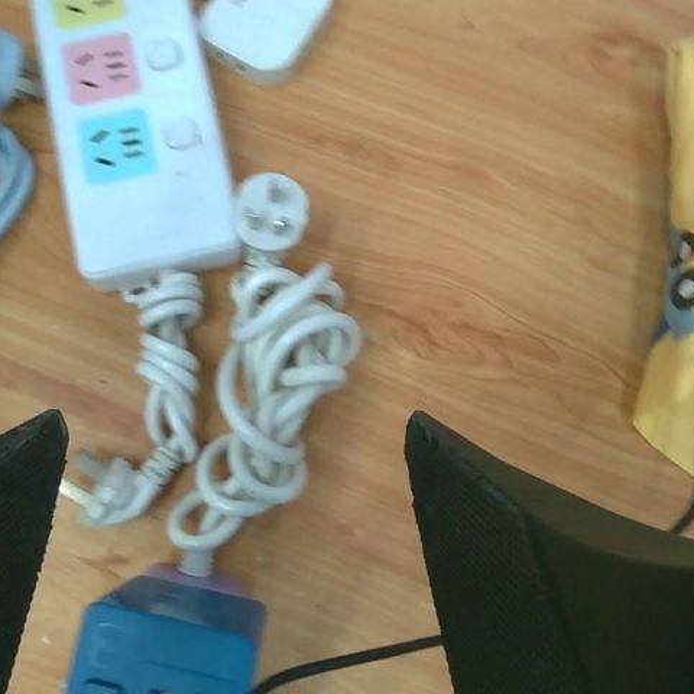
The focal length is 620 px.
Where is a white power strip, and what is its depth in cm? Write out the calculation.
Position in the image: (148, 181)
Endpoints: (56, 148), (217, 120)
Span in the image = √((217 - 56)² + (148 - 120)²) = 163 px
True span ≈ 7.7 cm
Depth = focal length × true span / span in the image = 620 × 7.7 / 163 = 29.3 cm
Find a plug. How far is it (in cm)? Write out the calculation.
Position in the image: (258, 32)
Endpoints: (206, 43), (310, 43)
Span in the image = 310 - 206 = 104 px
True span ≈ 5.3 cm
Depth = focal length × true span / span in the image = 620 × 5.3 / 104 = 31.6 cm
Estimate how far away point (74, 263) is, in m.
0.315
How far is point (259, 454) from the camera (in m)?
0.262
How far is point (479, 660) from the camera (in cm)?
10.0
